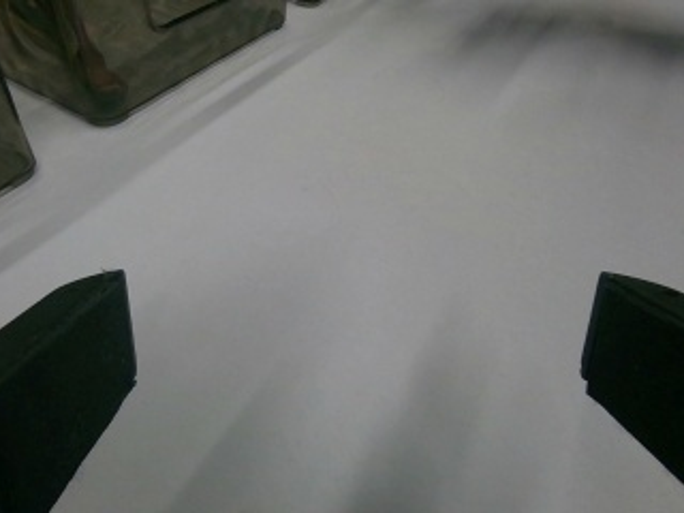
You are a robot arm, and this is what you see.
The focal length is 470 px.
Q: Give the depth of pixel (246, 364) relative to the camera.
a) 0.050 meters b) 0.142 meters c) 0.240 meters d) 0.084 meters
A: b
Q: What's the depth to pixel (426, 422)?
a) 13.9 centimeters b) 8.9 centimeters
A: a
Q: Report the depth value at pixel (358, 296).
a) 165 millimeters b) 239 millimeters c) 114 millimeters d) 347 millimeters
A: a
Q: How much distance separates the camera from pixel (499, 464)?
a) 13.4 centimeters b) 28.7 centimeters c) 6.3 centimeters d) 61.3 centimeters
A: a
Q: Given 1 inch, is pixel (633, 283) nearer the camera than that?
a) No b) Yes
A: a
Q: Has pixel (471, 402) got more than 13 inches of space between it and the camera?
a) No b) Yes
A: a
